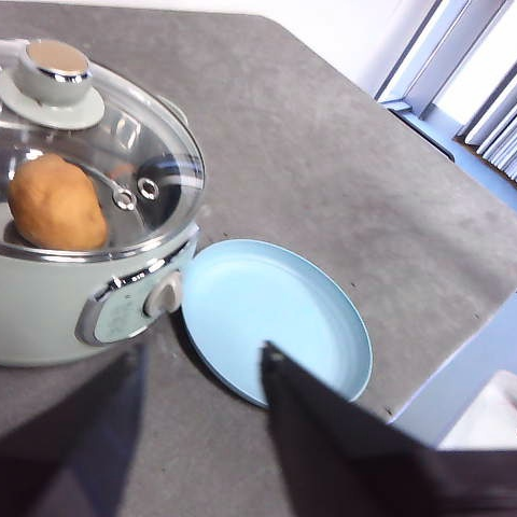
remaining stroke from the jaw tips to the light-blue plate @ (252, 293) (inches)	13.6
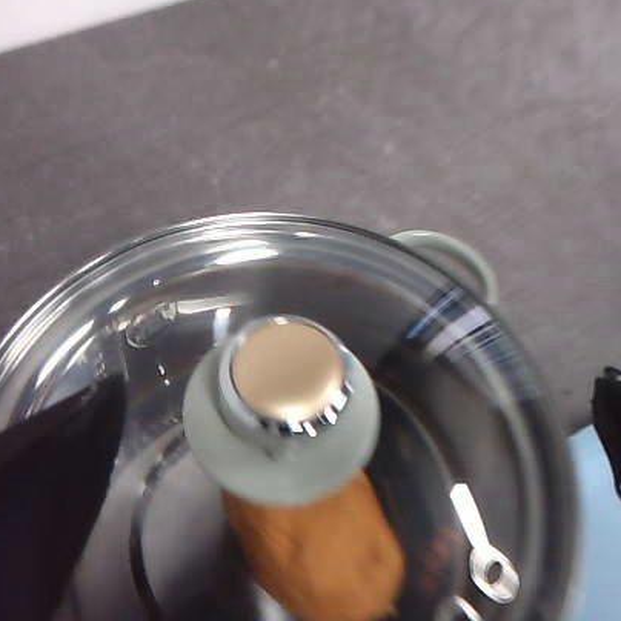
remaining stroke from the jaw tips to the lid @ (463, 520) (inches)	5.8
